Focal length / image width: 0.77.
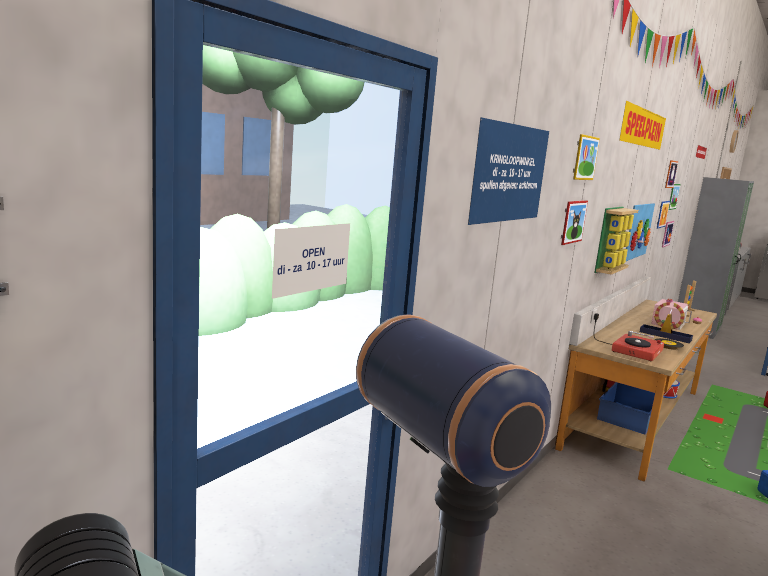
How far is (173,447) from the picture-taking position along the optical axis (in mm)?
1338

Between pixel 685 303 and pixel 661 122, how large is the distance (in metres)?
1.418

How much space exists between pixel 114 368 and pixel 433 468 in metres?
1.604

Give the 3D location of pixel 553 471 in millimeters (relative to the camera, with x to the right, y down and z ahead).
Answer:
(1025, 1110, 3591)

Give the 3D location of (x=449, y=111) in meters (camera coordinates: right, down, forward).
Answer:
(0.221, -0.596, 2.006)

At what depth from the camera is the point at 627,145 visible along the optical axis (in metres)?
3.882

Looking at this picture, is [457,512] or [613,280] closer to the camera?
[457,512]

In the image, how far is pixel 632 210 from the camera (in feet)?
12.835

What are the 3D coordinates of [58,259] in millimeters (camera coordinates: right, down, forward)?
(-573, -50, 1046)

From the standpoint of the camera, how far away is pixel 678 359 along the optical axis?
3.594m

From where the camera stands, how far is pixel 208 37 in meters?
1.199

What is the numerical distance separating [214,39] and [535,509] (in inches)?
112.01

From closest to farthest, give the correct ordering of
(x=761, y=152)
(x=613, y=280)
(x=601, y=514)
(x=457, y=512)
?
(x=457, y=512) < (x=601, y=514) < (x=613, y=280) < (x=761, y=152)

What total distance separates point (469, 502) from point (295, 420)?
1.100 meters

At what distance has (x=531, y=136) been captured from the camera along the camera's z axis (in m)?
2.593

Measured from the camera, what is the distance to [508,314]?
9.187ft

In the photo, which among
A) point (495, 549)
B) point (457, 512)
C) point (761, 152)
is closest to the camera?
point (457, 512)

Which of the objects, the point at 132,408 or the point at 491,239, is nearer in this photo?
the point at 132,408

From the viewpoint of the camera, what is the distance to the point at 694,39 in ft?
15.797

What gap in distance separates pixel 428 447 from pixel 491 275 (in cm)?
203.8

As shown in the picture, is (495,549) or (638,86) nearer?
(495,549)

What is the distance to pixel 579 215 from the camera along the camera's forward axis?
10.911ft

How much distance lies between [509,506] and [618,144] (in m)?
2.276
